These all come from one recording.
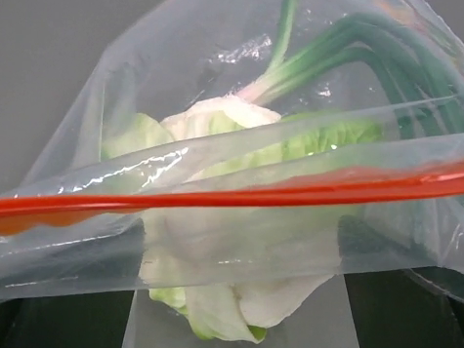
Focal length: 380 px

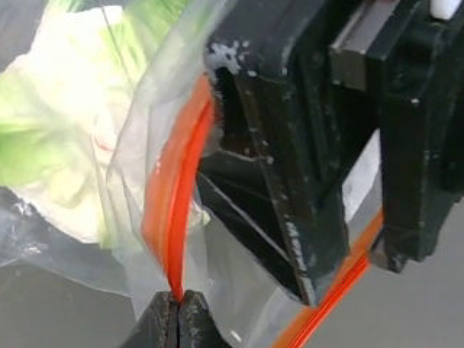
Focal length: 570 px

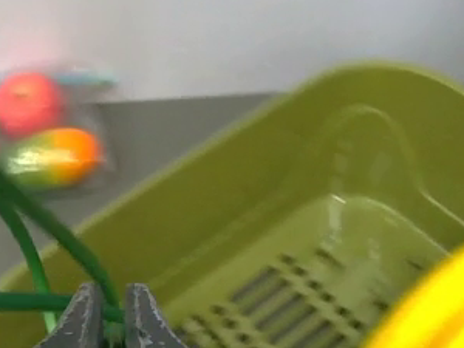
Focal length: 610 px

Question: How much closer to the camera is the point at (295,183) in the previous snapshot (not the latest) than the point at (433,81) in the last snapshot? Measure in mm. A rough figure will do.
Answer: 333 millimetres.

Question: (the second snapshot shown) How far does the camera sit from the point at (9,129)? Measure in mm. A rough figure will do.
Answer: 240 millimetres.

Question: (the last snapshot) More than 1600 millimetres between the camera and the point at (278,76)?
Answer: No.

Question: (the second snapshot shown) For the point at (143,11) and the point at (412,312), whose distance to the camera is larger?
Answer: The point at (412,312).

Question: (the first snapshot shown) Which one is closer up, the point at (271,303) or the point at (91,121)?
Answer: The point at (271,303).

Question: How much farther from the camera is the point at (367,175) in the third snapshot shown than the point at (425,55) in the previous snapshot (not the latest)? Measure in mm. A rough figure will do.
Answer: 438 millimetres.

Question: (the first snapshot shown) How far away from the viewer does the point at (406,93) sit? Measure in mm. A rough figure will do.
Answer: 245 millimetres.

